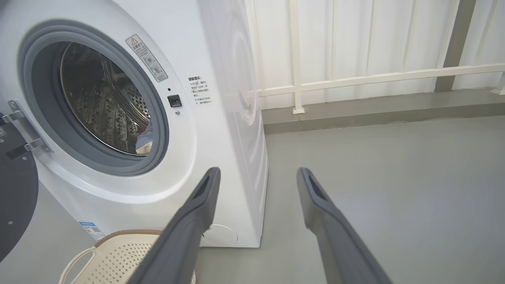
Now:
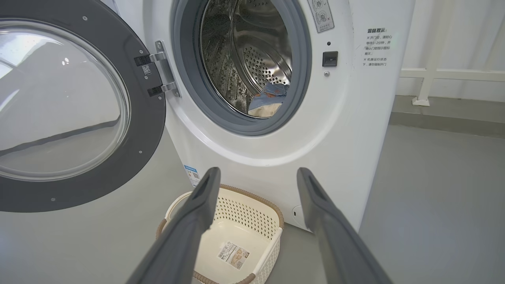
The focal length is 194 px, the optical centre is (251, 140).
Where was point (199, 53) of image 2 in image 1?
[65, 103]
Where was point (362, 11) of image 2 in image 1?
[179, 65]
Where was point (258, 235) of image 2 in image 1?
hidden
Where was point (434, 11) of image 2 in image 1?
[288, 41]
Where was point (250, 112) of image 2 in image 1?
[138, 150]
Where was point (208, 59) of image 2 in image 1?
[85, 106]
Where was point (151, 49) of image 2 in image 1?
[4, 109]
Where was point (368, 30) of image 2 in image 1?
[189, 79]
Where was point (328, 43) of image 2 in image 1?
[168, 89]
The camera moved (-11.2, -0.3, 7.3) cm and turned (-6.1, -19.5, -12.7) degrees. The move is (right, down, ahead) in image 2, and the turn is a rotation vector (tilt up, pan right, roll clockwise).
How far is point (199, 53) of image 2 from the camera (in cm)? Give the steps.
Same point in image 1: (65, 103)
Lens distortion: too large to triangulate
Depth by eye: about 48.5 cm
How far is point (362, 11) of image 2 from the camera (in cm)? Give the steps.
Same point in image 1: (179, 65)
Lens distortion: small
With the camera's turn undone = (179, 65) rotated by (6.1, 19.5, 12.7) degrees = (266, 38)
Parallax in x = 266 - 362 = -96 px
Pixels from centre = 266 - 251 = 15 px
Depth = (focal length * move right - pixels from centre * move ahead) / parallax = (194 * (-11.2) - 15 * 7.3) / (-96) = (-2172.8 - 109.5) / (-96) = -2282.3 / (-96) = 23.8 cm
